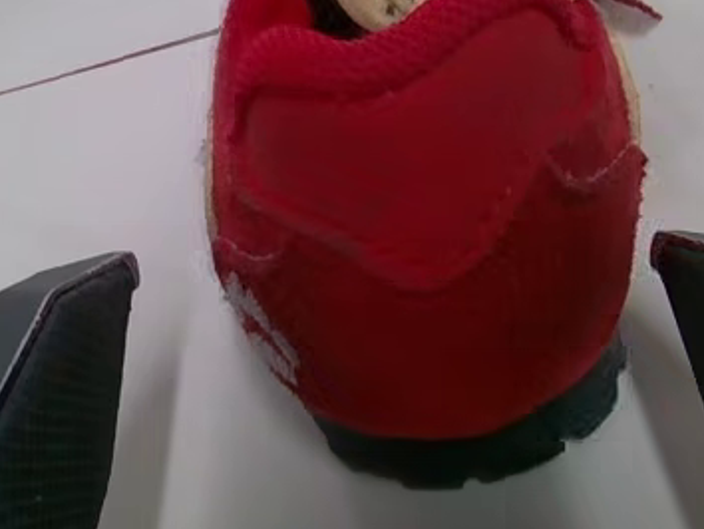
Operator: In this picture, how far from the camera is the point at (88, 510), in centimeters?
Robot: 7.9 centimeters
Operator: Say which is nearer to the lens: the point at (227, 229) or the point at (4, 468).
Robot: the point at (4, 468)
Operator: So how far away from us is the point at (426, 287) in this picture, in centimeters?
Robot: 7.7 centimeters
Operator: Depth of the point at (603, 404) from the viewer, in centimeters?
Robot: 10.6 centimeters
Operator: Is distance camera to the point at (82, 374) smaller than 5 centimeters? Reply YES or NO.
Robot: NO
